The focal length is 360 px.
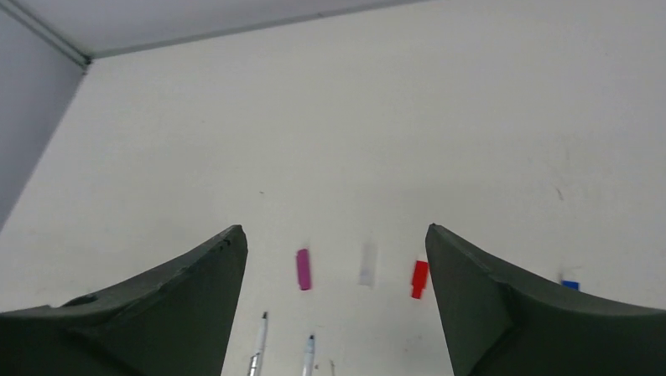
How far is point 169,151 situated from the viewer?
1.776ft

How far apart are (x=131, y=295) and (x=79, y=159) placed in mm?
662

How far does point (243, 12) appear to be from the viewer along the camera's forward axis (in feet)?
1.93

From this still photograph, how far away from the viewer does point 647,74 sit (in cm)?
34.6

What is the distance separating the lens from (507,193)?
344mm

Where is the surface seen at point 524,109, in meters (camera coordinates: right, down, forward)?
(0.202, -0.083, 0.375)

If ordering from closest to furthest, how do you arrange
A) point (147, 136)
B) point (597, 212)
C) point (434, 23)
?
point (597, 212) → point (434, 23) → point (147, 136)

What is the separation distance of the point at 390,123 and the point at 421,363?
25.6cm

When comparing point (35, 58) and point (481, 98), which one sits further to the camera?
point (35, 58)

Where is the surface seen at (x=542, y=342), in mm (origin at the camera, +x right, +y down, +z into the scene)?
(38, 28, 64)

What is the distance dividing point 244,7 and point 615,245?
58.0cm

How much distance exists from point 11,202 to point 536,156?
89.2cm

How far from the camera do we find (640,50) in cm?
35.9

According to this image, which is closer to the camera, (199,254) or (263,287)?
(199,254)

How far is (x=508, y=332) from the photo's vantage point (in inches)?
3.02

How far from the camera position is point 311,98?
1.596 ft

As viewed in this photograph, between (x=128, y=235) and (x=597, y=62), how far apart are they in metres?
0.60

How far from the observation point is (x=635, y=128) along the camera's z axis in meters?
0.33

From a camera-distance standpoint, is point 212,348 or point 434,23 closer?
point 212,348

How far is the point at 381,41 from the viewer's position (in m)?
0.49

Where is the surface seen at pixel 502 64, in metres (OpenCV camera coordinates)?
(0.194, -0.140, 0.407)

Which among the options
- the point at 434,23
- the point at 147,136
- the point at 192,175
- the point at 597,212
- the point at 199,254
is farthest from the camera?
the point at 147,136

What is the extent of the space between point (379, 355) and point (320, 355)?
0.06m
